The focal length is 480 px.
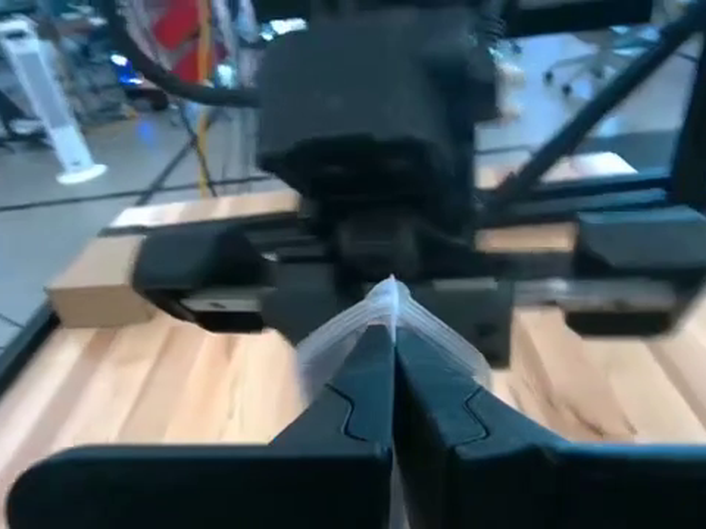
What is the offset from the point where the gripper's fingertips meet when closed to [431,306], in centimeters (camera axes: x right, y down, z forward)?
(1.4, -0.8, 2.9)

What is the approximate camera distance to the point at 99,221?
8.220 ft

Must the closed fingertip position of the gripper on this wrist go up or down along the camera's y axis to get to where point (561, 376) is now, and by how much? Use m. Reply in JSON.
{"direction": "down", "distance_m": 0.070}

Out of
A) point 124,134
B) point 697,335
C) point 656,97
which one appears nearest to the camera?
point 697,335

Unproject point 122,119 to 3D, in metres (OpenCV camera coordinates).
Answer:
(-1.998, -1.258, 4.102)

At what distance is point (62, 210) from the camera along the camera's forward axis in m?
2.682

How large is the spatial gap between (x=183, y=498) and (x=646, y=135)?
3.006m

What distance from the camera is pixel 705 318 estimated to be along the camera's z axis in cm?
41.2

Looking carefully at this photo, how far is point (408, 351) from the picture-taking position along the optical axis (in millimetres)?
88

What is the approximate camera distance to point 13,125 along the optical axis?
354.1cm

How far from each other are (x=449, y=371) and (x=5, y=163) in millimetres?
4461

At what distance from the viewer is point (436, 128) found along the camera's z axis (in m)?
0.121

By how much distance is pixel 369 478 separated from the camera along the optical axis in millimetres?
34

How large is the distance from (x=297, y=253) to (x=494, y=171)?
0.571m

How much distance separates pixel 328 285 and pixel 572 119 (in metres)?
0.468

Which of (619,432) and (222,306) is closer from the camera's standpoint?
(222,306)

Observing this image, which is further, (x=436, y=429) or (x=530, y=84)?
(x=530, y=84)

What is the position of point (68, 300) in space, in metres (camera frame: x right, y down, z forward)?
(-0.302, 0.038, 0.498)

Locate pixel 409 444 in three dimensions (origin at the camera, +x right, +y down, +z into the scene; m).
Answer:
(0.009, 0.030, 0.080)

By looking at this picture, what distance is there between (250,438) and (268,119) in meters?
0.306

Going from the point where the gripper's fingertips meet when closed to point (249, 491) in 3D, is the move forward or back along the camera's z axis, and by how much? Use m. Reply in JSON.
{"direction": "back", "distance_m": 0.075}

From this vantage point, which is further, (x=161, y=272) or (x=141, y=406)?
(x=141, y=406)

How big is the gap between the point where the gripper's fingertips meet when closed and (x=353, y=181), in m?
0.053

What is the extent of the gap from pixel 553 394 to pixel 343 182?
0.306 metres

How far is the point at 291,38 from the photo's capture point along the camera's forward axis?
12.3cm

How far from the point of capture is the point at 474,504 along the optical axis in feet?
0.170

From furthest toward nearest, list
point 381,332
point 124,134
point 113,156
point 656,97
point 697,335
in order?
point 124,134 → point 113,156 → point 656,97 → point 697,335 → point 381,332
